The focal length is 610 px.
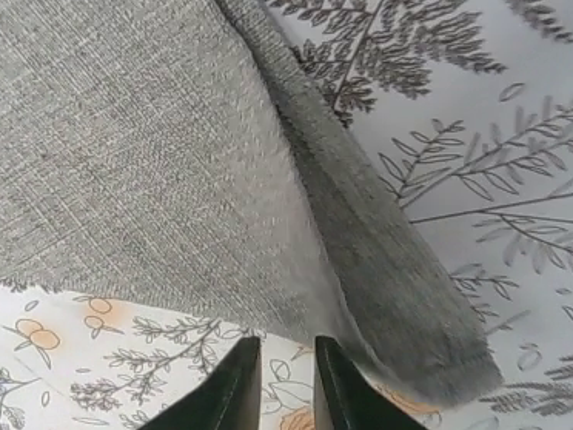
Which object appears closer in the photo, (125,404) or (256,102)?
(256,102)

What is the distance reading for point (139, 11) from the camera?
0.122 m

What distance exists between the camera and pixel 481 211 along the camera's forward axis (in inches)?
5.57

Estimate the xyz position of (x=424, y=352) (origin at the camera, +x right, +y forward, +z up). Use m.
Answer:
(0.039, 0.167, -0.039)

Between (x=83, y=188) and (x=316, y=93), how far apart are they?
0.211 ft

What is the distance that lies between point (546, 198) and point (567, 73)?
0.098 ft

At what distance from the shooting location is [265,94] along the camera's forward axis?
0.422 ft

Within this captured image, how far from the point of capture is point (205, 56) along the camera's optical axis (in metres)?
0.126

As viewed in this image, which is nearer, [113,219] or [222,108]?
[222,108]

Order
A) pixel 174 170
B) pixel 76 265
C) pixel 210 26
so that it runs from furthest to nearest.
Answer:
pixel 76 265 → pixel 174 170 → pixel 210 26

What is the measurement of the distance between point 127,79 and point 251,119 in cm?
2.8

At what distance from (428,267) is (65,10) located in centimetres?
10.0

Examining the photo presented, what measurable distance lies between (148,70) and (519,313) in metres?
0.112

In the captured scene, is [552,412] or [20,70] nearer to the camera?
[20,70]

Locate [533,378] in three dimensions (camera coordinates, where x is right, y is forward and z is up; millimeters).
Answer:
(74, 176, -49)

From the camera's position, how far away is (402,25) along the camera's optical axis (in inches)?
4.65

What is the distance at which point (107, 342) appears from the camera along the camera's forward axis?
0.192 metres

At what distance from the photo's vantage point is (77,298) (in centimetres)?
17.9

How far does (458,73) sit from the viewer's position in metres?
0.122

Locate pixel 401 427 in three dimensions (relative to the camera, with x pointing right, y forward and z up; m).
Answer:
(0.017, 0.087, -0.031)

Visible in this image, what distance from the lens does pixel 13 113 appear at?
0.462 feet

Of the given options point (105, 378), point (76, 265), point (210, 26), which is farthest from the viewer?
point (105, 378)

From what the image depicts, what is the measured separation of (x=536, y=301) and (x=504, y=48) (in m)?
0.070
